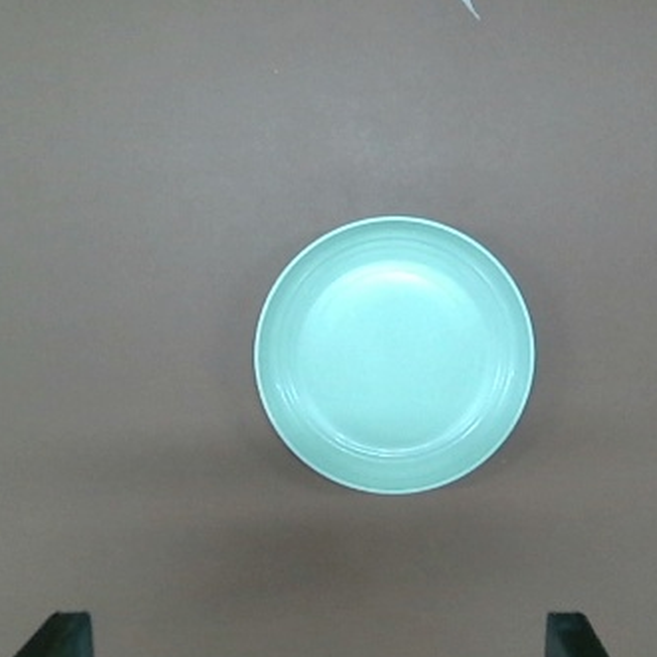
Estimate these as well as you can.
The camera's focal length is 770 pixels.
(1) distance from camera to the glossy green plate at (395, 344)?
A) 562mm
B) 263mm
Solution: A
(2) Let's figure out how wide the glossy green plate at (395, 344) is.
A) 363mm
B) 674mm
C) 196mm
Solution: C
